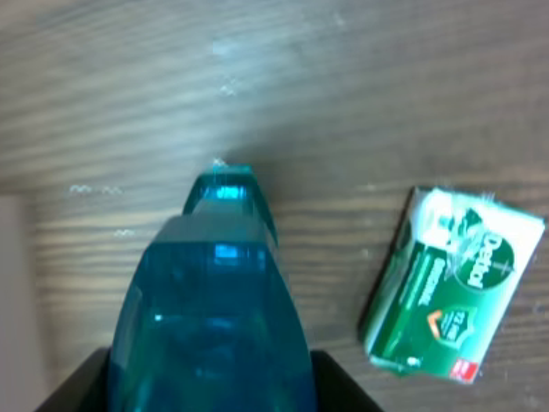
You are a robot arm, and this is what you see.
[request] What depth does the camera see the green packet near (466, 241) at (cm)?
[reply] about 20.3 cm
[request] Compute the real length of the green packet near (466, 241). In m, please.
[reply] about 0.089 m
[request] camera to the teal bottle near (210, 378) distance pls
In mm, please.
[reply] about 71 mm
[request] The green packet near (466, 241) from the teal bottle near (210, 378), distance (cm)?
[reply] about 17.7 cm
